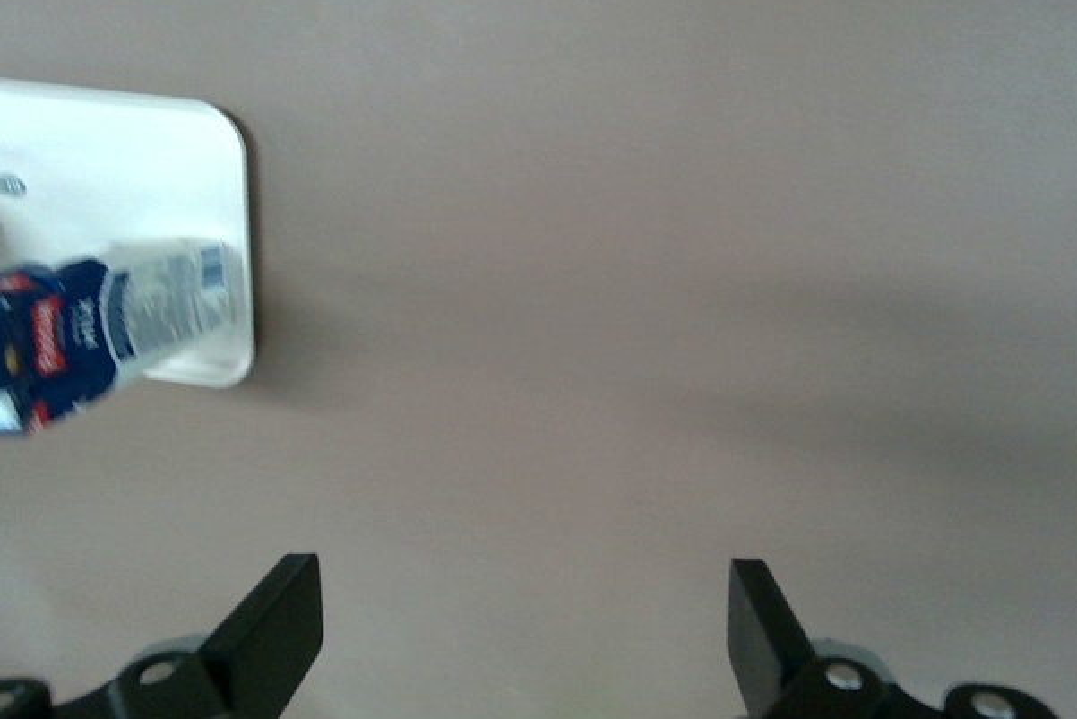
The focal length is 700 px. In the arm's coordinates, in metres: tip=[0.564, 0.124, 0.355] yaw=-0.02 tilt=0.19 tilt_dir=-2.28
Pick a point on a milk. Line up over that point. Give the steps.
Milk: at (117, 332)
Where the gripper would land: (619, 278)
Error right in the image ≈ -0.325 m
Error up in the image ≈ -0.021 m
Image right, in the arm's axes = (cos(yaw), sin(yaw)) = (cos(-0.02), sin(-0.02)) = (1.000, -0.020)
Image up, in the arm's axes = (-sin(yaw), cos(yaw)) = (0.020, 1.000)
Move = error right × image right + error up × image up = -0.325 × (1.000, -0.020) + (-0.021) × (0.020, 1.000) = (-0.325, -0.015) m
Target = tip + move = (0.564, 0.124) + (-0.325, -0.015) = (0.239, 0.109) m
Length of the move = √((-0.325)² + (-0.015)²) = 0.325 m
Lined up before moving (within 0.02 m)? 0.325 ≥ 0.02, so no
